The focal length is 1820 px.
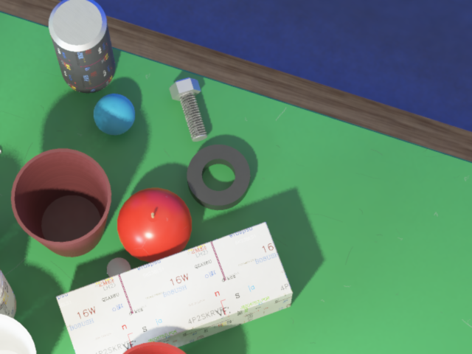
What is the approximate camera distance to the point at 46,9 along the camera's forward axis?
9.060ft

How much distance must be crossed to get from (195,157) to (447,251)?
0.256m

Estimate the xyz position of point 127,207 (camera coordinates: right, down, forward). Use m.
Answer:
(-0.101, 0.028, 1.691)

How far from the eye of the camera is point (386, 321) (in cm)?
171.8

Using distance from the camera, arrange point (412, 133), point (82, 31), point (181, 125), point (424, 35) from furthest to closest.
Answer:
point (412, 133) > point (424, 35) > point (181, 125) > point (82, 31)

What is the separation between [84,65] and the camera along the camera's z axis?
1.690 meters

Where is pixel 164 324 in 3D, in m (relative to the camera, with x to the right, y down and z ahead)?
(-0.064, 0.134, 1.647)

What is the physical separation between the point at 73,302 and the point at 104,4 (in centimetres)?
112.3

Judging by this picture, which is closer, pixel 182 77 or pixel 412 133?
pixel 182 77

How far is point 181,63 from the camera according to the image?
8.989 ft

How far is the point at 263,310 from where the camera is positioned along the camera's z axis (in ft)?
5.552

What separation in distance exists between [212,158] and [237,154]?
2.4cm

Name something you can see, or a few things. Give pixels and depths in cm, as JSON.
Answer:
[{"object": "cup", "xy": [63, 200], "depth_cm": 174.4}, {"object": "box", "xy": [180, 296], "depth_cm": 165.4}]

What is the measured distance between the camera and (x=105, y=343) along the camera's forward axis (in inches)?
64.65

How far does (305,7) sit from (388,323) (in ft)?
2.676

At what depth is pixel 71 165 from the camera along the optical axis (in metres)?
1.676

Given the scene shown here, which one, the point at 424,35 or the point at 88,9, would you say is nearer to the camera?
the point at 88,9

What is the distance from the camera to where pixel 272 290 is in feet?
5.430
